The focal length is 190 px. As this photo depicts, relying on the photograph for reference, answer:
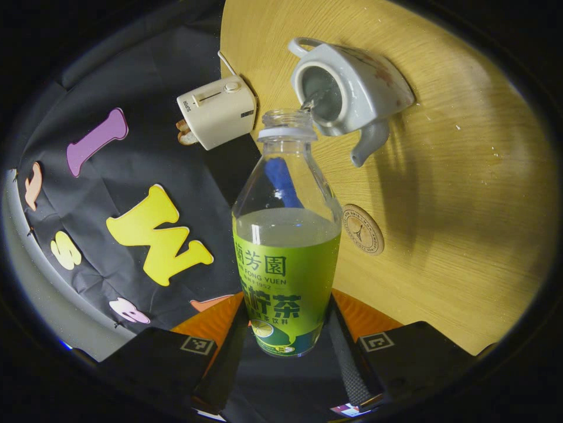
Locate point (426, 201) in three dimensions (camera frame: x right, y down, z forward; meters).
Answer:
(0.159, -0.013, 0.159)

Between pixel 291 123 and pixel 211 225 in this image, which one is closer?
pixel 291 123

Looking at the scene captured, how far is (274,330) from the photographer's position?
0.095 m

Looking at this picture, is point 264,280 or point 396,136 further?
point 396,136

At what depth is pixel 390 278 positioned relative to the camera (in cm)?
30.6

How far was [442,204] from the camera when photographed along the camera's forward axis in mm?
138

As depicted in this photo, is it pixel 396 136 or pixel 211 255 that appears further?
pixel 211 255

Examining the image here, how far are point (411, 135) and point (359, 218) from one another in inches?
8.03

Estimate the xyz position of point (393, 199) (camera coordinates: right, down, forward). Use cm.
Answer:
(14.5, -1.8, 20.9)

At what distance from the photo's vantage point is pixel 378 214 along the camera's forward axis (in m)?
0.253

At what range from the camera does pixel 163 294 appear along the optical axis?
0.560 m

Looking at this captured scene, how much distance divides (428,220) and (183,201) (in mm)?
586

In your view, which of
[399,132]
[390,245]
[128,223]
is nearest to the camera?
[399,132]

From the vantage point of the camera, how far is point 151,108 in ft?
1.300

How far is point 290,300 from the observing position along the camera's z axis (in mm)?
86

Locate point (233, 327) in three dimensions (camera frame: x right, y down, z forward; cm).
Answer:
(-2.8, 7.4, 8.3)

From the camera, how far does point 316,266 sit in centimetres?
8.5

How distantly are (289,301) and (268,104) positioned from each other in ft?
1.343

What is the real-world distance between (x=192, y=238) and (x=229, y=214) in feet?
0.501

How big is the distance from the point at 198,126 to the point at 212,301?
2.198 ft

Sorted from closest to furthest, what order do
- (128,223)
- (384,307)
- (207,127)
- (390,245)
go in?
1. (390,245)
2. (207,127)
3. (384,307)
4. (128,223)

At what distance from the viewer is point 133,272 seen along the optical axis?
19.95 inches

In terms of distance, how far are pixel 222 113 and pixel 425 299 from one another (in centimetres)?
55.3
